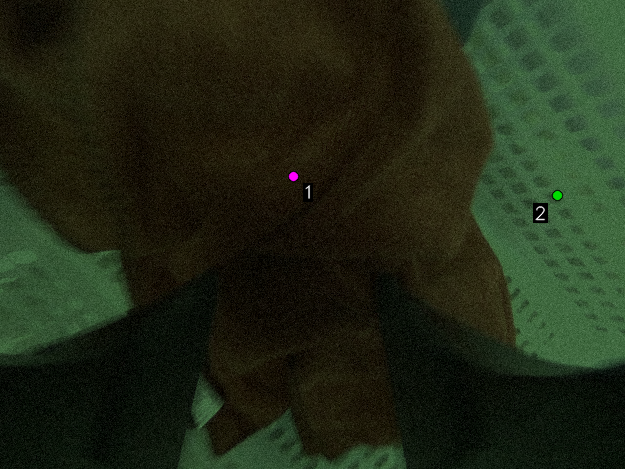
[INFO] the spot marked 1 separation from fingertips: 5cm.
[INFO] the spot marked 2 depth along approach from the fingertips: 5cm.
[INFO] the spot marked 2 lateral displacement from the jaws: Right 12cm.
